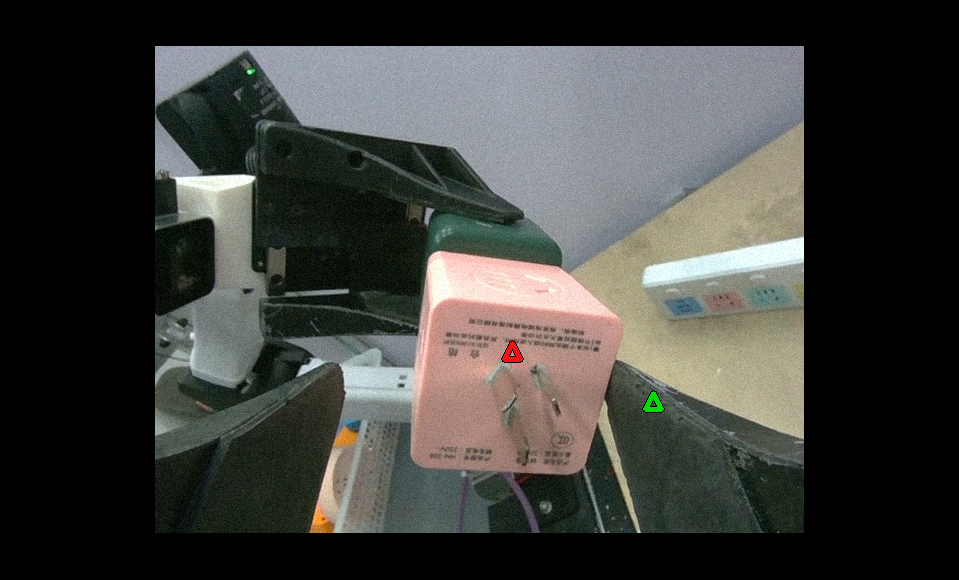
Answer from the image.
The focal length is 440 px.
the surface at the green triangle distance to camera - 4.1 inches
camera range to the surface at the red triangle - 5.2 inches
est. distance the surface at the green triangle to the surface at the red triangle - 1.7 inches
